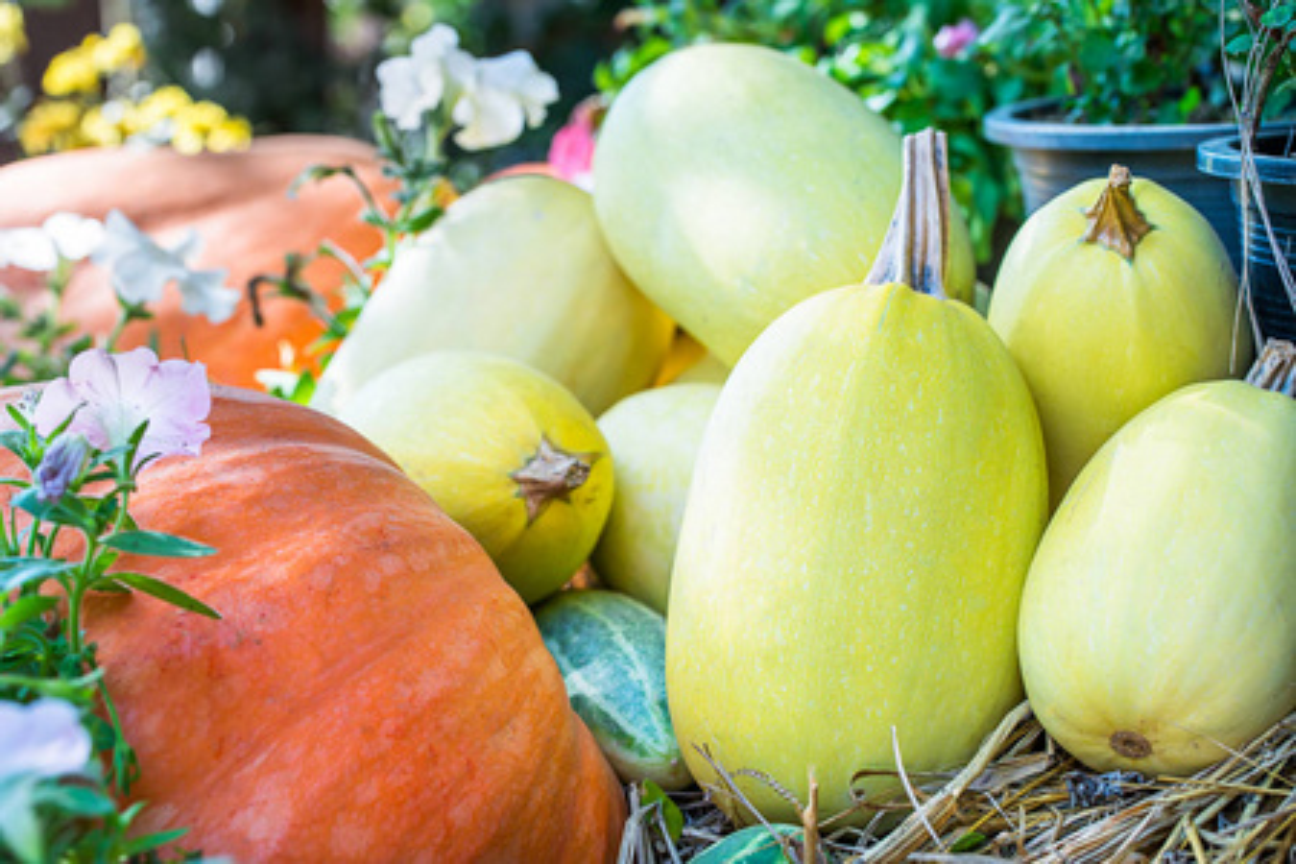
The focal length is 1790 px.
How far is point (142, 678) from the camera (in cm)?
65.5
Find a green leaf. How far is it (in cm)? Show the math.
Position in the image: (156, 545)
Edge pixels: (105, 540), (214, 551)
Apparent size = sqrt((214 - 105)^2 + (551 - 540)^2) = 110 px
Real size: about 3.8 cm
Distance = focal length * real size / apparent size = 1790 * 3.8 / 110 = 61.8 cm
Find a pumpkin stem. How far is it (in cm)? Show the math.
Position in the image: (920, 220)
Edge pixels: (911, 286), (931, 131)
Apparent size = sqrt((931 - 911)^2 + (286 - 131)^2) = 156 px
Real size: about 7.1 cm
Distance = focal length * real size / apparent size = 1790 * 7.1 / 156 = 81.5 cm
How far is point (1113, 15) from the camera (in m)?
1.078
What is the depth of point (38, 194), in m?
1.355
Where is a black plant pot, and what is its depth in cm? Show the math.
Position in the image: (1107, 148)
Edge pixels: (986, 128), (1228, 188)
Apparent size = sqrt((1228 - 986)^2 + (188 - 128)^2) = 249 px
Real size: about 13.4 cm
Distance = focal length * real size / apparent size = 1790 * 13.4 / 249 = 96.3 cm
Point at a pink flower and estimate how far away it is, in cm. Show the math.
Position in the image: (131, 401)
Edge pixels: (41, 396), (208, 407)
Apparent size = sqrt((208 - 41)^2 + (407 - 396)^2) = 167 px
Real size: about 6.2 cm
Distance = focal length * real size / apparent size = 1790 * 6.2 / 167 = 66.5 cm
